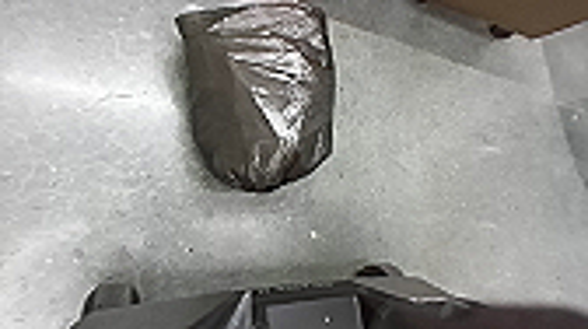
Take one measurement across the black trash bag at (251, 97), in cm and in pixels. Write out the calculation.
Actual size ≈ 26.9 cm
Opposite edges: (193, 107), (335, 85)
Size in pixels = √((335 − 193)² + (107 − 85)²) = 144 px
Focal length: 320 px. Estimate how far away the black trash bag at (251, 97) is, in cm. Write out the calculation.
Distance = focal length × actual size / size in pixels = 320 × 26.9 / 144 = 59.8 cm
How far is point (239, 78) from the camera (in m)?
0.542
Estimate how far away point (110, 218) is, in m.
0.602
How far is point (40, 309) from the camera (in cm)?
54.4
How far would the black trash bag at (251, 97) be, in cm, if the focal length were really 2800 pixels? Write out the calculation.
Distance = focal length × actual size / size in pixels = 2800 × 26.9 / 144 = 523.1 cm
